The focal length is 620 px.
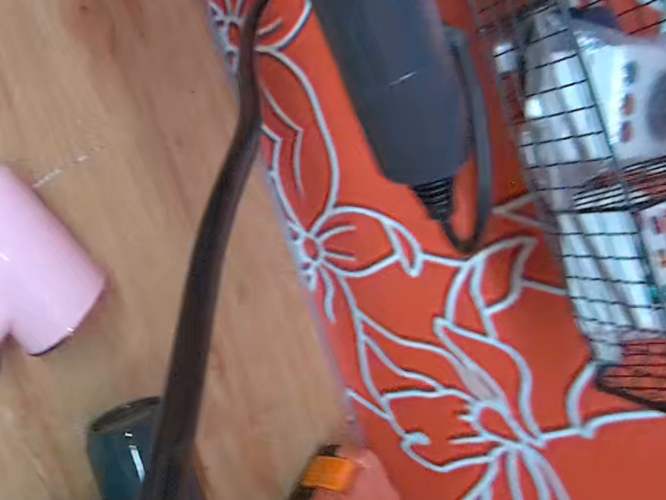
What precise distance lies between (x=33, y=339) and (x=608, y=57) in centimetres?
36.7

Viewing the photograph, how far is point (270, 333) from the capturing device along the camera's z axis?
0.634 m

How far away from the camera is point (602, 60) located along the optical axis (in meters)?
0.415

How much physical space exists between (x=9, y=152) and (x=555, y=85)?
35.8 centimetres

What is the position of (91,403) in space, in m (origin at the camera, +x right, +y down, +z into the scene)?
(-0.183, 0.113, 0.451)

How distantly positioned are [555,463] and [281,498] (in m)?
0.249

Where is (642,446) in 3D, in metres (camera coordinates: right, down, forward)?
(0.234, 0.151, 0.639)

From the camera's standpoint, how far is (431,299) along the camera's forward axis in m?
0.673

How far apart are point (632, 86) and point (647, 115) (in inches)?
0.75

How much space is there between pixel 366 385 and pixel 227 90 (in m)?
0.337

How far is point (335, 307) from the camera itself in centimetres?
72.5

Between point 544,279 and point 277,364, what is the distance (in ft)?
0.768

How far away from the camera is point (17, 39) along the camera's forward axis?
17.53 inches

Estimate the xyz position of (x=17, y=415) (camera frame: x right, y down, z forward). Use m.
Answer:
(-0.219, 0.113, 0.398)

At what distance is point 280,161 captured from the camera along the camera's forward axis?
27.48 inches

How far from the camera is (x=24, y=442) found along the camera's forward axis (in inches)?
15.72

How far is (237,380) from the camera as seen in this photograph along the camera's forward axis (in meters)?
0.584

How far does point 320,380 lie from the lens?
683 millimetres
